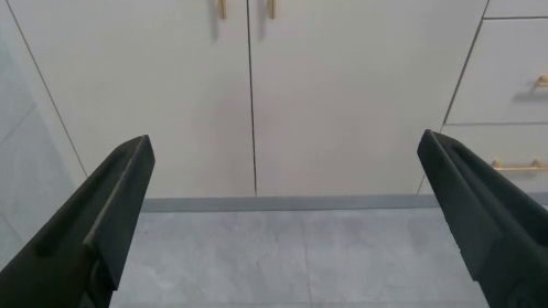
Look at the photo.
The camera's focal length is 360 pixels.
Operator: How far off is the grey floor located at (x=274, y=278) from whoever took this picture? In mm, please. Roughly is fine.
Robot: about 879 mm
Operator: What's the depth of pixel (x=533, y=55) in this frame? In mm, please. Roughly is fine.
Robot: about 685 mm
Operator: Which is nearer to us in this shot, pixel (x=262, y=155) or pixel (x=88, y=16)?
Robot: pixel (x=88, y=16)
